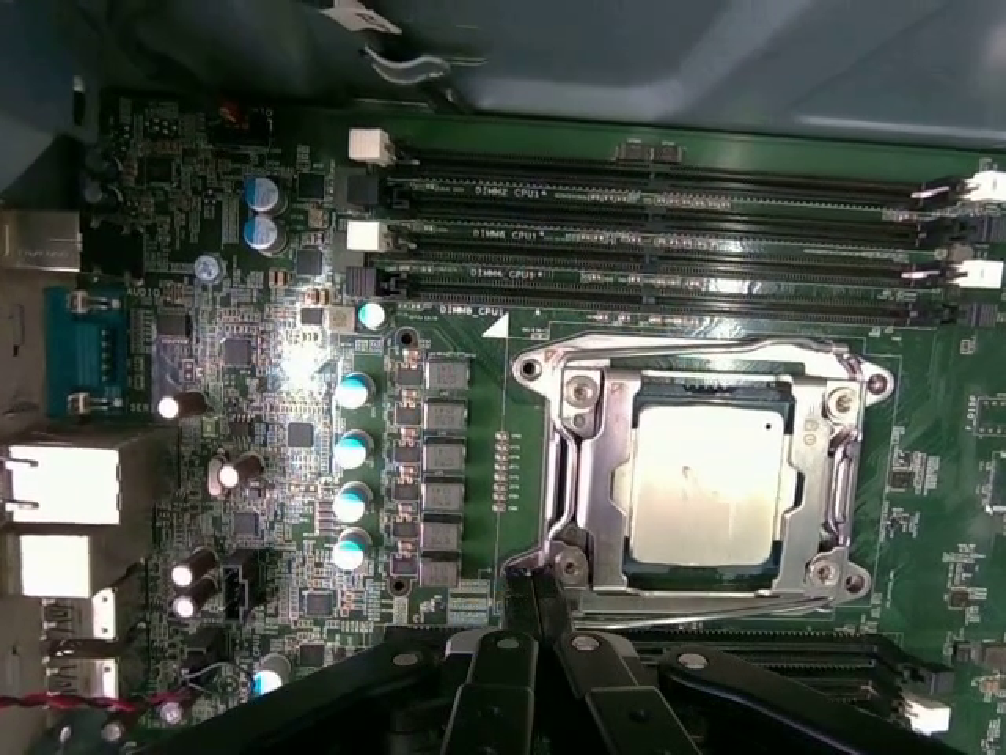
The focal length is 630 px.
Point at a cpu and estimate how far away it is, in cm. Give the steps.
Position in the image: (703, 483)
Edge pixels: (699, 565), (710, 407)
Span in pixels = √((710 - 699)² + (565 - 407)²) = 158 px
Physical span ≈ 4.3 cm
Depth = focal length · physical span / span in pixels = 630 · 4.3 / 158 = 17.1 cm
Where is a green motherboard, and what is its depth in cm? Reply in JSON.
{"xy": [238, 315], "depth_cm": 16.0}
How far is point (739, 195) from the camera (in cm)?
16.1
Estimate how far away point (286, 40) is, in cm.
12.2
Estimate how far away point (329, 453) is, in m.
0.165
